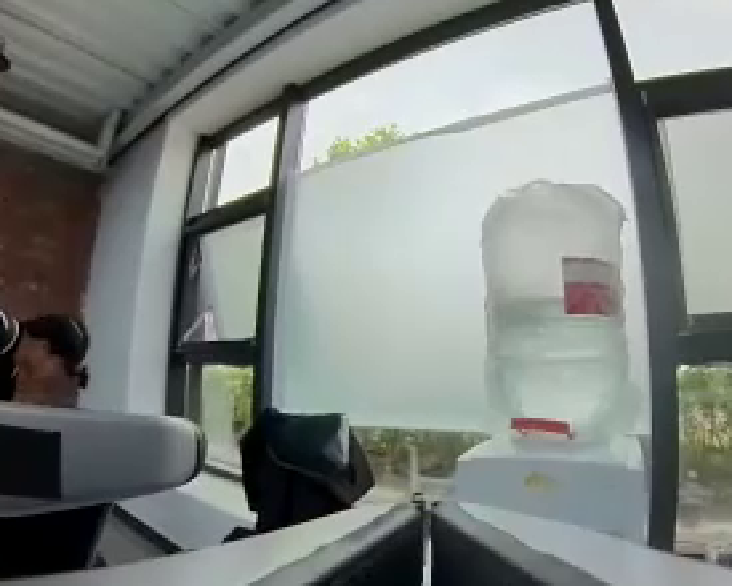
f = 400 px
> From where this photo was taken, how far away is the spot at (648,70), in cm? Roughly is fine. Reply in plain English.
It's roughly 115 cm from the lens.
> Give the depth of the spot at (626,368) relative to the camera. In cm, please. Roughly is fine. Reply in plain English.
60 cm, roughly.
> Report the point-to-point distance between the spot at (187,278) and the spot at (334,448). In cm, please. Roughly is fine. Reply in plain English.
Roughly 192 cm.
> Is the spot at (469,49) or is the spot at (334,448) the farther one from the camera? Reply in plain English.
It would be the spot at (469,49).
> Tell me how far into the scene the spot at (187,278) sits, measured from the camera. In cm, please. Roughly is fine. Reply in plain English.
255 cm from the camera.
> Is the spot at (123,99) at less than 700 cm from the camera? True or false?
True
> distance from camera to the spot at (693,483), in cm? Roughly is fine. Reply in plain English.
I'd estimate 90 cm.
> Determine the distance from the spot at (123,99) to the spot at (648,70). In cm, please. Roughly is fine. Reply in plain English.
336 cm or so.
